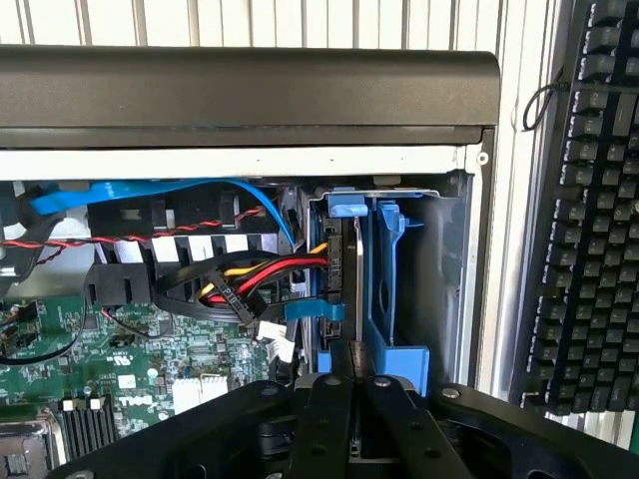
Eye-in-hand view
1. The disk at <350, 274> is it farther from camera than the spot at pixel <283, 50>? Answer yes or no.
Yes
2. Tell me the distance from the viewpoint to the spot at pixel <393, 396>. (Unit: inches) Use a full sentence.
The spot at pixel <393, 396> appears at a camera distance of 3.8 inches.
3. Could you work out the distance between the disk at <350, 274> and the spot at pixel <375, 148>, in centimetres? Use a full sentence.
Measured point to point, the disk at <350, 274> and the spot at pixel <375, 148> are 6.0 centimetres apart.
